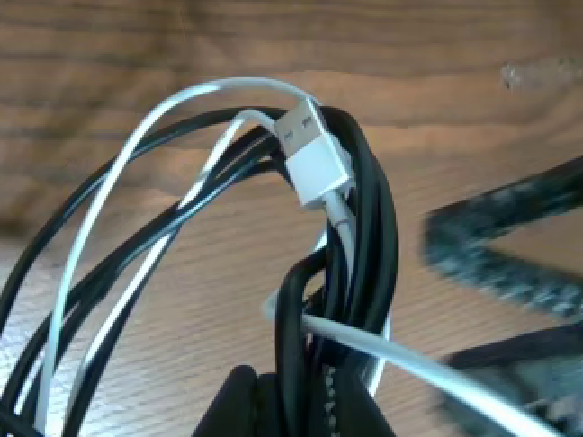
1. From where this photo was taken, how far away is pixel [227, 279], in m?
approximately 0.268 meters
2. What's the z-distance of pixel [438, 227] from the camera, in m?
approximately 0.158 meters
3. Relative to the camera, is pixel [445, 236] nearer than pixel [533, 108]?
yes
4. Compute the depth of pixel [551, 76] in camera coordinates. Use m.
approximately 0.379 meters
